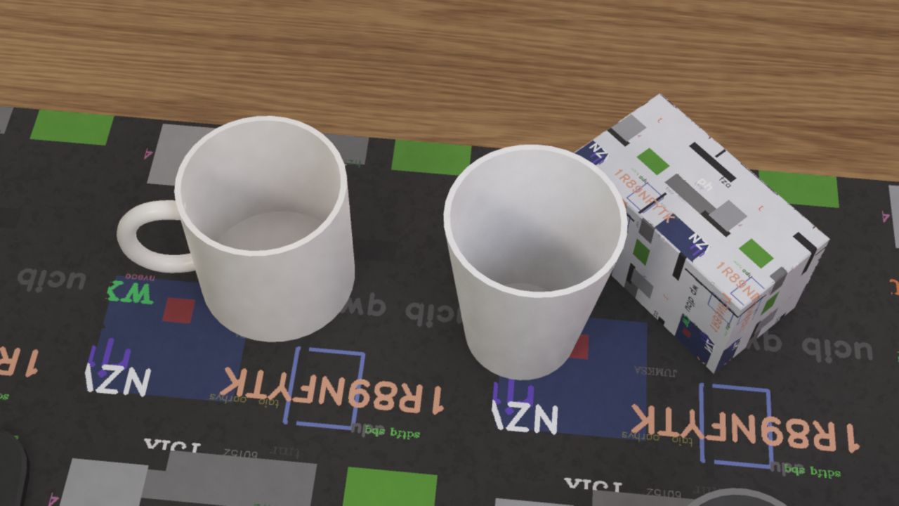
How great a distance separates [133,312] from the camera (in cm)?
71.0

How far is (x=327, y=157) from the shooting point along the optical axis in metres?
0.672

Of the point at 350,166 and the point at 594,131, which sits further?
the point at 594,131

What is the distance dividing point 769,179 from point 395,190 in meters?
0.227

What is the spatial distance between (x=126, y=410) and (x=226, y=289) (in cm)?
8.8

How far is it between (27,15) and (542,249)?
1542 millimetres

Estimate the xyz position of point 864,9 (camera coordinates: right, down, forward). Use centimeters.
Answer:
(67.2, -39.5, 204.1)

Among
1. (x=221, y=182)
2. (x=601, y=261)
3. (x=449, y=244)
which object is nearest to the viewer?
(x=449, y=244)

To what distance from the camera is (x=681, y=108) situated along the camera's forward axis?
1925 millimetres

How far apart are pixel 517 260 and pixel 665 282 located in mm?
83

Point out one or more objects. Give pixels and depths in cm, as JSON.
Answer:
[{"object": "box", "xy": [702, 233], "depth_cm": 65.8}, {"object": "mug", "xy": [259, 209], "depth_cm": 73.8}]

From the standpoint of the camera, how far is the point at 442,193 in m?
0.757

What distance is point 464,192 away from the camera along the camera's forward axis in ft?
2.073

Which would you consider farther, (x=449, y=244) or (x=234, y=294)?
(x=234, y=294)

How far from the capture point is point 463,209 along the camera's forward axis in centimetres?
63.9

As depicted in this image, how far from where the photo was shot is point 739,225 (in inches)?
26.02

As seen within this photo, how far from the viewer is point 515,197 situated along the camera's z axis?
2.172ft

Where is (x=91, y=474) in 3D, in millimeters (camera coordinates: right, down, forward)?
(-187, 116, 658)
